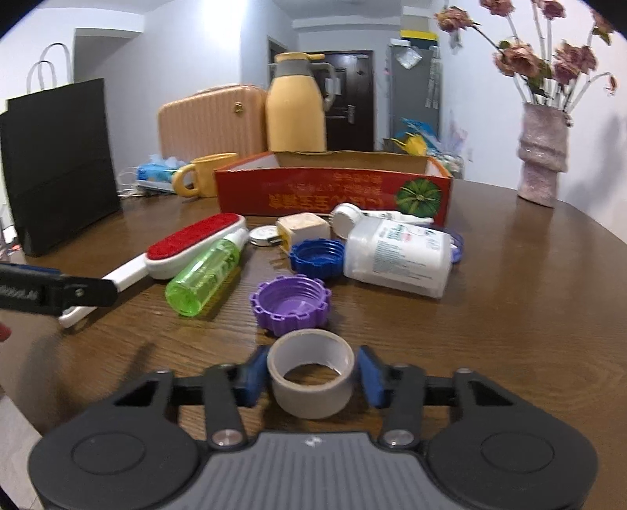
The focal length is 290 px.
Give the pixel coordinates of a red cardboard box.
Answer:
[333,188]

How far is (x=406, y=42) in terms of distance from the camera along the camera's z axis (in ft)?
7.070

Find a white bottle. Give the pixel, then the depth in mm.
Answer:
(399,252), 214 mm

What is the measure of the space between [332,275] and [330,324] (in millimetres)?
54

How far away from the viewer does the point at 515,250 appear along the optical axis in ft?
0.999

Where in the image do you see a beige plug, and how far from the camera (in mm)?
(299, 230), 277 mm

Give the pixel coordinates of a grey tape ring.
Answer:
(312,371)

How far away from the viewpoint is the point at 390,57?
2301 mm

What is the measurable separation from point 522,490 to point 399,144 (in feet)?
10.100

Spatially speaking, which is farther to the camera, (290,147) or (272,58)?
(272,58)

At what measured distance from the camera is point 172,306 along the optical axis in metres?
0.212

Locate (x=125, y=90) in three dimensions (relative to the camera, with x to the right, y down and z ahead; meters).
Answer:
(-2.389, -2.436, 2.476)

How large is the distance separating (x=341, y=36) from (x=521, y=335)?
5161mm

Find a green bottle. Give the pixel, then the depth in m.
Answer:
[203,271], 0.224 m

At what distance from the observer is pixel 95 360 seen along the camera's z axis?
16.9cm

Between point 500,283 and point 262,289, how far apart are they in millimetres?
221

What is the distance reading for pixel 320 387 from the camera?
5.01 inches

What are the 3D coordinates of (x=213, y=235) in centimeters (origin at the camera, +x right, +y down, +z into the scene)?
(-10.6, -5.0, 29.1)

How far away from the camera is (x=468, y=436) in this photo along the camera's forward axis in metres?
0.052

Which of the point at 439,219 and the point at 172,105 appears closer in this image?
the point at 439,219

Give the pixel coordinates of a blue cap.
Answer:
[317, 257]

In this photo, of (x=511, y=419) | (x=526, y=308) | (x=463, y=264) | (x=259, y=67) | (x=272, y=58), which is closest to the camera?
(x=511, y=419)

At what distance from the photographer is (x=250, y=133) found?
2.018ft
